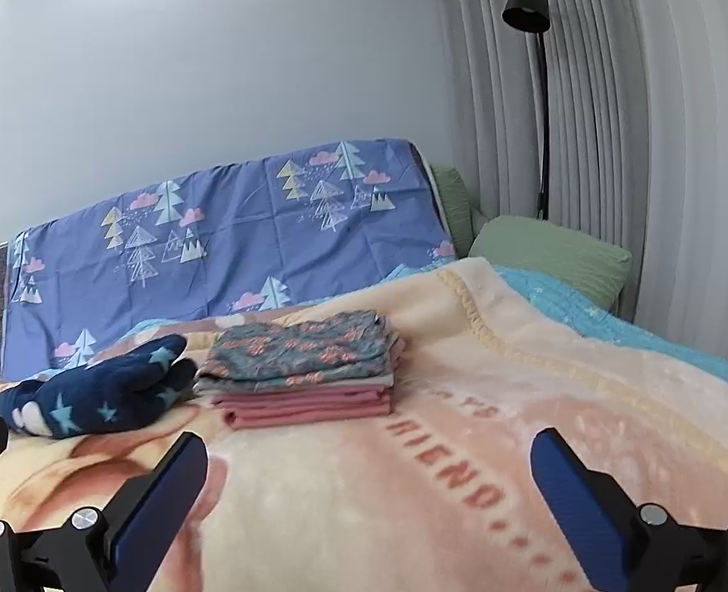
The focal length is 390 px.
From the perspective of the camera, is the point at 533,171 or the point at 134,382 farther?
the point at 533,171

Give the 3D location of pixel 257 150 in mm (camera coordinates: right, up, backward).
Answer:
(-382, 530, -1302)

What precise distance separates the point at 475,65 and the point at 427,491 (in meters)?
1.519

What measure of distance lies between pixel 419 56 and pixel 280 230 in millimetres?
996

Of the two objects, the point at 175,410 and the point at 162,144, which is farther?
the point at 162,144

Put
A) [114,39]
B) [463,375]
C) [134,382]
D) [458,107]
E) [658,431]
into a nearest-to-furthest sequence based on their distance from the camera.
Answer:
[658,431] < [134,382] < [463,375] < [114,39] < [458,107]

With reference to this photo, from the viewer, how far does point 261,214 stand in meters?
1.158

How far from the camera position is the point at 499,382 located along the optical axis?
1.532 ft

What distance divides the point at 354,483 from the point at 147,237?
3.448 ft

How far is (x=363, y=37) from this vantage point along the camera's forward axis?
132.6cm

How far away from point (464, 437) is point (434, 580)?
0.154 meters

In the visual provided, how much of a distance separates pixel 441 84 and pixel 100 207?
55.74 inches

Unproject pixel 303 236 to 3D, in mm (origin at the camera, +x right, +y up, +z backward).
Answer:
(-184, 181, -1168)

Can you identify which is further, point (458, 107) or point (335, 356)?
point (458, 107)

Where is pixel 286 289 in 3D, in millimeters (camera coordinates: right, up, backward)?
(-223, 20, -1107)

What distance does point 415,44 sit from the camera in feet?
4.601

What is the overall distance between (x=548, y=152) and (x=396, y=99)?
0.666 metres

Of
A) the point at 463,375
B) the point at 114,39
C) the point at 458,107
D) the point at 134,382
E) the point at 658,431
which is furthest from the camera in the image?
the point at 458,107

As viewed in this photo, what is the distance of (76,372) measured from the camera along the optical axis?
433 millimetres

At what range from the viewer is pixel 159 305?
1026 millimetres

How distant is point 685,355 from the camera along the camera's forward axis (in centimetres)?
49.0

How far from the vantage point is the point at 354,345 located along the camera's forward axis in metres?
0.454

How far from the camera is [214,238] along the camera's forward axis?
110.4cm
